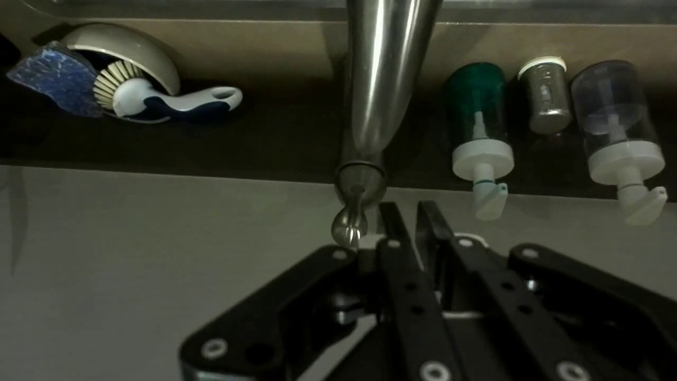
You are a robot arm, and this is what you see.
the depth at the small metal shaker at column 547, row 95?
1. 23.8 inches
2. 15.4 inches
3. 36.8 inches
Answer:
2. 15.4 inches
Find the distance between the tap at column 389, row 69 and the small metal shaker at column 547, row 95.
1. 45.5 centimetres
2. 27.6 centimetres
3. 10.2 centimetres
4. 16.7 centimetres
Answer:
2. 27.6 centimetres
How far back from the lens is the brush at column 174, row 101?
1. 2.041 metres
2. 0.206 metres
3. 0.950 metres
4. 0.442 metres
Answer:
4. 0.442 metres
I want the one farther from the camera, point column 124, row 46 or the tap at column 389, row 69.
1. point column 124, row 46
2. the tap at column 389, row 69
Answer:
1. point column 124, row 46
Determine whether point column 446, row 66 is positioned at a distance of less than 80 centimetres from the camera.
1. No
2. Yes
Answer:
2. Yes
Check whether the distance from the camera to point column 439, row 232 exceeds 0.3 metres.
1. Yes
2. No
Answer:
2. No
